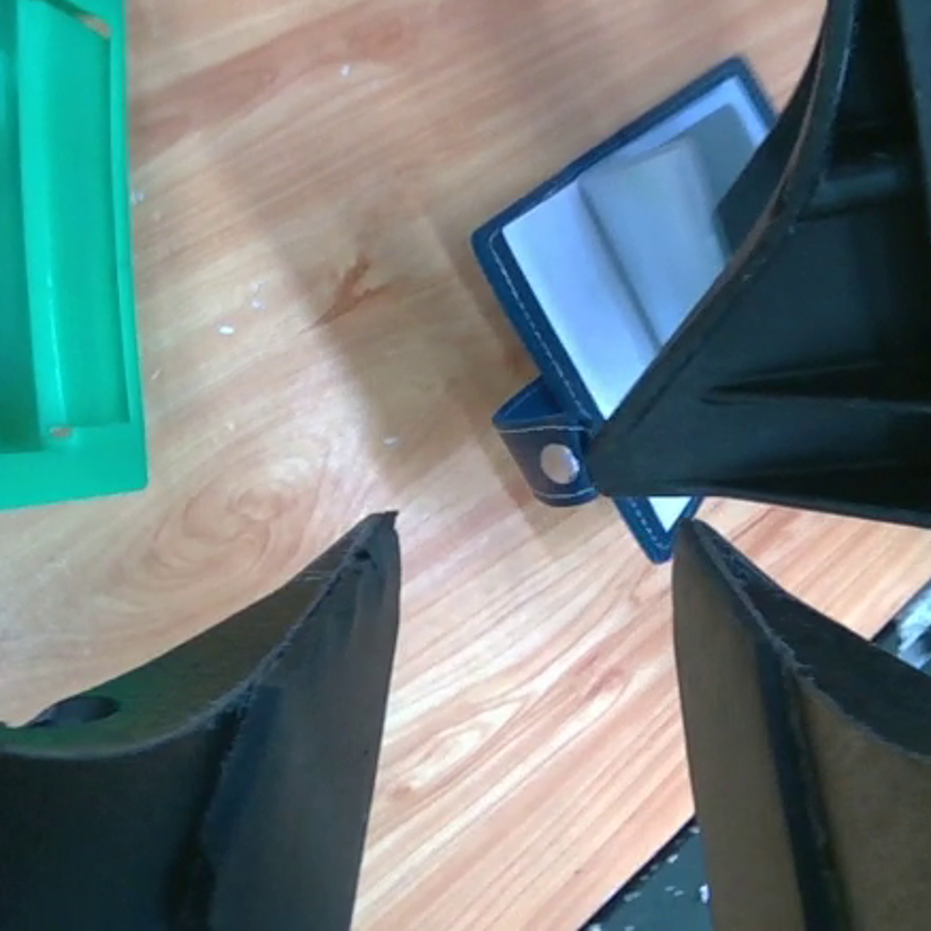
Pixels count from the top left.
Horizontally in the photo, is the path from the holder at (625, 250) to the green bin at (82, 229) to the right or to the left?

Left

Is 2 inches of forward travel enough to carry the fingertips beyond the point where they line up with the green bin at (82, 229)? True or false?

False

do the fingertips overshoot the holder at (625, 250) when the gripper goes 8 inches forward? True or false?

True

